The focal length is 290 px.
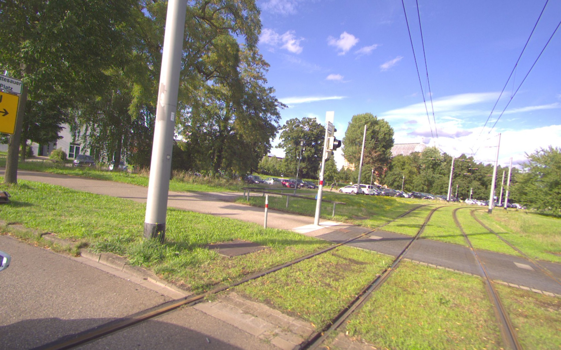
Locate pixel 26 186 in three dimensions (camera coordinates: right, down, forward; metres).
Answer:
(-8.23, 0.12, 9.30)

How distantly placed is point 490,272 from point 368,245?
2.65m

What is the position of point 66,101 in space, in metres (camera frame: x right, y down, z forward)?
(-14.26, -5.19, 19.13)

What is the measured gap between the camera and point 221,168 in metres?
26.6

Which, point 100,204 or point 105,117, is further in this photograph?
point 105,117

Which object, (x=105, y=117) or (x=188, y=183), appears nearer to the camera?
(x=188, y=183)

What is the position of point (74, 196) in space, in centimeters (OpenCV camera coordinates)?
(-681, 43, 948)

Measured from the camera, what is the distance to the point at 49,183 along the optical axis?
11.3m

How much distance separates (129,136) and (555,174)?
45.7m

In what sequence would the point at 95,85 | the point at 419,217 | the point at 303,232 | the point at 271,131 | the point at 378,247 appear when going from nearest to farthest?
the point at 378,247 → the point at 303,232 → the point at 95,85 → the point at 419,217 → the point at 271,131

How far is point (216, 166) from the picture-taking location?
26.8 meters

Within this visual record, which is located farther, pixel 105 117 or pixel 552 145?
pixel 552 145

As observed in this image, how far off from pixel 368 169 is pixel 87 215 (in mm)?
70545

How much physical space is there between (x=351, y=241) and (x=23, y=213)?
7.66 meters

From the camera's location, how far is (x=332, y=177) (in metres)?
65.5

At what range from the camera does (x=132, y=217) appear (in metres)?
6.92

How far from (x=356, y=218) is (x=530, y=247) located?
6550mm

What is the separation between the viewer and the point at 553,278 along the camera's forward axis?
6.60 metres

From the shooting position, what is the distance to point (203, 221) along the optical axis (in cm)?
748

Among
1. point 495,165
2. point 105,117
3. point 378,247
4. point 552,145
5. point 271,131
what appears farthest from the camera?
point 552,145

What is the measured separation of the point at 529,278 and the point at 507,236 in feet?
30.5

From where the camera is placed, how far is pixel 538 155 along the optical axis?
3722 centimetres

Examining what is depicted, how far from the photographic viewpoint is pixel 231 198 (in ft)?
50.3
